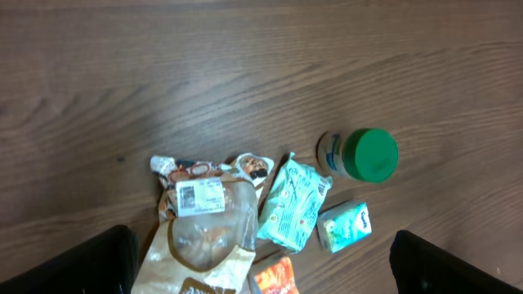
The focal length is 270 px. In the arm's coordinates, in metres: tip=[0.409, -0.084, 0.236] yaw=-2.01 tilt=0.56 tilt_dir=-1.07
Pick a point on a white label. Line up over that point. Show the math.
White label: pixel (200, 195)
Spot straight below the gripper: (196, 176)
Error right in the picture ≈ 0.004 m
Error up in the picture ≈ -0.020 m
Picture right, in the arm's axes = (cos(yaw), sin(yaw)) = (cos(-2.01), sin(-2.01)) = (-0.425, -0.905)
Picture up, in the arm's axes = (-sin(yaw), cos(yaw)) = (0.905, -0.425)
Move = error right × picture right + error up × picture up = 0.004 × (-0.425, -0.905) + (-0.020) × (0.905, -0.425) = (-0.020, 0.005) m
Target = tip + move = (0.409, -0.084) + (-0.020, 0.005) = (0.389, -0.079) m
Length of the move = √((-0.020)² + 0.005²) = 0.021 m
Lined up already (within 0.02 m)? 0.021 ≥ 0.02, so no
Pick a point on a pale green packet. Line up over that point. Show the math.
Pale green packet: pixel (300, 188)
Spot straight below the gripper: (196, 176)
Error right in the picture ≈ 0.136 m
Error up in the picture ≈ -0.023 m
Picture right, in the arm's axes = (cos(yaw), sin(yaw)) = (cos(-2.01), sin(-2.01)) = (-0.425, -0.905)
Picture up, in the arm's axes = (-sin(yaw), cos(yaw)) = (0.905, -0.425)
Move = error right × picture right + error up × picture up = 0.136 × (-0.425, -0.905) + (-0.023) × (0.905, -0.425) = (-0.079, -0.113) m
Target = tip + move = (0.409, -0.084) + (-0.079, -0.113) = (0.330, -0.197) m
Length of the move = √((-0.079)² + (-0.113)²) = 0.138 m
Lined up already (within 0.02 m)? 0.138 ≥ 0.02, so no
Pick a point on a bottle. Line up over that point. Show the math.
Bottle: pixel (356, 154)
Spot straight below the gripper: (196, 176)
Error right in the picture ≈ 0.176 m
Error up in the picture ≈ 0.023 m
Picture right, in the arm's axes = (cos(yaw), sin(yaw)) = (cos(-2.01), sin(-2.01)) = (-0.425, -0.905)
Picture up, in the arm's axes = (-sin(yaw), cos(yaw)) = (0.905, -0.425)
Move = error right × picture right + error up × picture up = 0.176 × (-0.425, -0.905) + 0.023 × (0.905, -0.425) = (-0.054, -0.169) m
Target = tip + move = (0.409, -0.084) + (-0.054, -0.169) = (0.355, -0.253) m
Length of the move = √((-0.054)² + (-0.169)²) = 0.177 m
Lined up already (within 0.02 m)? 0.177 ≥ 0.02, so no
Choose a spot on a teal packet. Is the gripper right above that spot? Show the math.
Teal packet: pixel (344, 221)
Spot straight below the gripper: (196, 176)
Error right in the picture ≈ 0.205 m
Error up in the picture ≈ -0.074 m
Picture right, in the arm's axes = (cos(yaw), sin(yaw)) = (cos(-2.01), sin(-2.01)) = (-0.425, -0.905)
Picture up, in the arm's axes = (-sin(yaw), cos(yaw)) = (0.905, -0.425)
Move = error right × picture right + error up × picture up = 0.205 × (-0.425, -0.905) + (-0.074) × (0.905, -0.425) = (-0.154, -0.154) m
Target = tip + move = (0.409, -0.084) + (-0.154, -0.154) = (0.255, -0.238) m
Length of the move = √((-0.154)² + (-0.154)²) = 0.218 m
Lined up (within 0.02 m)? 0.218 ≥ 0.02, so no
